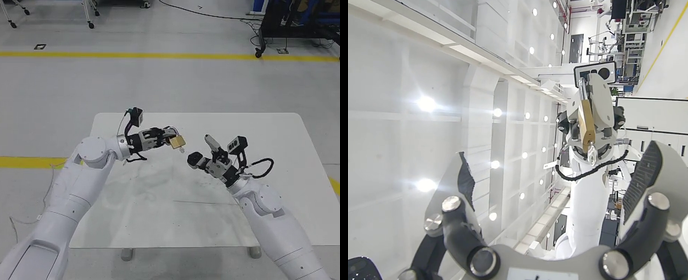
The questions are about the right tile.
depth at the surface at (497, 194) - 16 ft
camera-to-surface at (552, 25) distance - 18 ft
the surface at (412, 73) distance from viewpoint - 10 ft
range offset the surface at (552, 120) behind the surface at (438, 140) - 11 ft
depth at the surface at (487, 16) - 12 ft
